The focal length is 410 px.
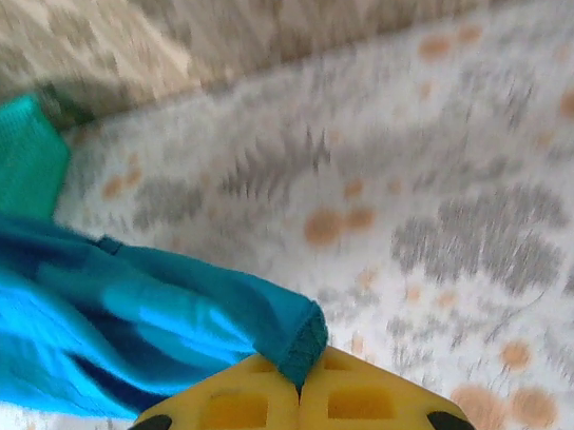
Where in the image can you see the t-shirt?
[111,323]

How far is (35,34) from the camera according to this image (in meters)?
0.596

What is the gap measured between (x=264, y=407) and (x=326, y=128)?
0.462m

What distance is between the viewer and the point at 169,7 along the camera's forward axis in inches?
21.28

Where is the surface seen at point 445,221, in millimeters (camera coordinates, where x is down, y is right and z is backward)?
(7, 152, -391)

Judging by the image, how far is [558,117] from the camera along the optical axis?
1.279 feet

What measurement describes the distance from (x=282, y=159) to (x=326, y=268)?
0.529 ft

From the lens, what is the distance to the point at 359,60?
21.22 inches

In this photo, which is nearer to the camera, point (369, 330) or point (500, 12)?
point (369, 330)

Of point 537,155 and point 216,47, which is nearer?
point 537,155

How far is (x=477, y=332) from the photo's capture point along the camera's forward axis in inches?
13.27

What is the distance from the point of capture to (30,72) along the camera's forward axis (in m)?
0.663

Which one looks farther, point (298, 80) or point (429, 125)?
point (298, 80)

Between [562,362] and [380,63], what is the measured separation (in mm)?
382

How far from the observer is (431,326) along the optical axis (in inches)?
13.96

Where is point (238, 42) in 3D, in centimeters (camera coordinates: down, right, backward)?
(-24.4, -6.8, -58.0)

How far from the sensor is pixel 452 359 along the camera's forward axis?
33.6cm

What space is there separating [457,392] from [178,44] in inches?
21.77
